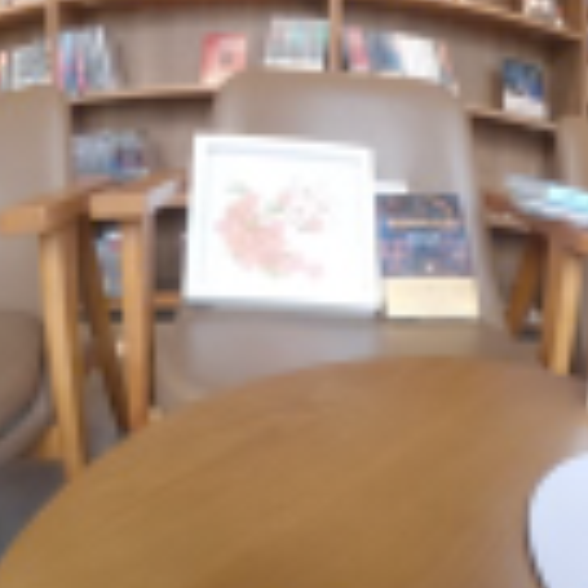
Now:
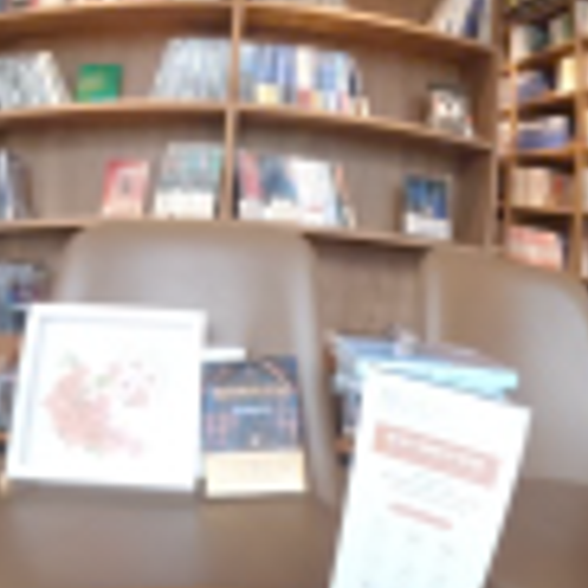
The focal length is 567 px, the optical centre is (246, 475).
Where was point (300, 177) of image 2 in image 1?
[405, 52]
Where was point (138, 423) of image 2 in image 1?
[315, 247]
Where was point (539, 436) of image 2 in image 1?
out of view
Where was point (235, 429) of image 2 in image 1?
[410, 256]
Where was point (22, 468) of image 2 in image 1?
[200, 288]
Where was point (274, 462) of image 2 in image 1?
[448, 287]
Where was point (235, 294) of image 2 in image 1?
[394, 135]
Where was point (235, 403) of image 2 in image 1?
[408, 232]
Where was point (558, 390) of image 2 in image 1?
out of view
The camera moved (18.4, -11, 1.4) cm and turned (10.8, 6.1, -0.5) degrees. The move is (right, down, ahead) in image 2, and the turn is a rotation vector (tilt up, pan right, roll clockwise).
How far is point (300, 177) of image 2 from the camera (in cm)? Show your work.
In image 1: (405, 52)
Lens distortion: too large to triangulate
Depth: about 160.6 cm
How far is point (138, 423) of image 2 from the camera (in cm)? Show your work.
In image 1: (315, 247)
Lens distortion: too large to triangulate
Depth: about 86.7 cm
